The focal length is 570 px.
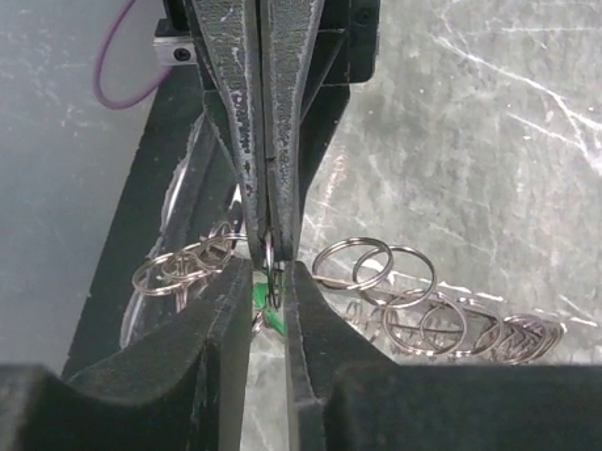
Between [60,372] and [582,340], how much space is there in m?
0.42

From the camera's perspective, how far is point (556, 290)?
1.338 ft

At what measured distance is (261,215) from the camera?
147mm

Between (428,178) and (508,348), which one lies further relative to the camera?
(428,178)

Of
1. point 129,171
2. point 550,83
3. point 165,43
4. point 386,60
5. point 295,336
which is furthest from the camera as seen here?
point 129,171

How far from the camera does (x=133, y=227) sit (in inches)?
19.80

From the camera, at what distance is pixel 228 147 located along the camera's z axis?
182mm

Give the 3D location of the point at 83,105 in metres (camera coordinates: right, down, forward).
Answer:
(-0.214, -0.118, 0.548)

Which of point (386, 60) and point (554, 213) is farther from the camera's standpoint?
point (386, 60)

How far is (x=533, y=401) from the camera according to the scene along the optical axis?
0.03m

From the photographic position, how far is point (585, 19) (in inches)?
17.37

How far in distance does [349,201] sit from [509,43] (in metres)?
0.18

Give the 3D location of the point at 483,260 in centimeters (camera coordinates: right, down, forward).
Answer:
(13.4, 2.5, 42.5)

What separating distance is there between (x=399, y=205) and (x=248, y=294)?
340 millimetres

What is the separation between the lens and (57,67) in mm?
569

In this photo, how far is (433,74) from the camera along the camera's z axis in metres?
0.47

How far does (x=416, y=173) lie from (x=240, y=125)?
32.5 centimetres

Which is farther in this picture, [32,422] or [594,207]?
[594,207]

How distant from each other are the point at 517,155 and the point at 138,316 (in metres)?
0.33

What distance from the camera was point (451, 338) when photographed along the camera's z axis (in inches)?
16.48

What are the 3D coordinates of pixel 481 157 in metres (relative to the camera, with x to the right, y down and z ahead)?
(0.139, -0.052, 0.441)

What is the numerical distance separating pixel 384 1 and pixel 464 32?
0.248 feet

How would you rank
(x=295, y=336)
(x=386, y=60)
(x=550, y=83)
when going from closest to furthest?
(x=295, y=336) < (x=550, y=83) < (x=386, y=60)
